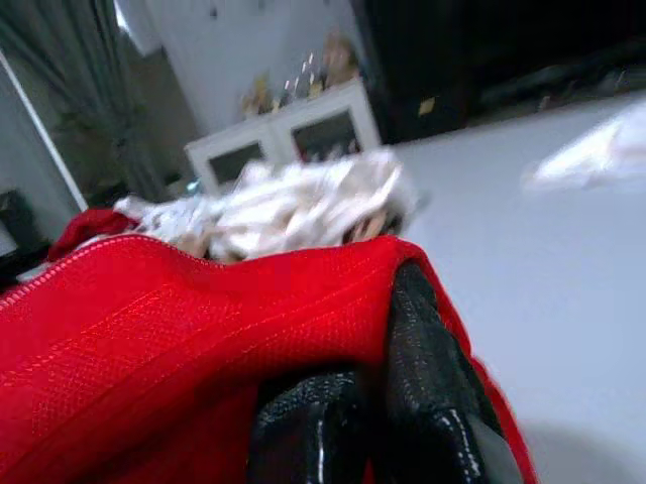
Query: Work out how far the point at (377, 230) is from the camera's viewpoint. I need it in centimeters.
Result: 41.4 cm.
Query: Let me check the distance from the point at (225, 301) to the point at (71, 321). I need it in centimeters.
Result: 2.6 cm.
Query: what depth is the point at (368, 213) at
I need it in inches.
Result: 16.3 in.
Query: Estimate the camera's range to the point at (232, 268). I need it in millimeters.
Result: 80 mm.
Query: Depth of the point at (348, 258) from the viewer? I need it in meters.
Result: 0.076 m.
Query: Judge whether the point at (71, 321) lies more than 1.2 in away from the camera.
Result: Yep.
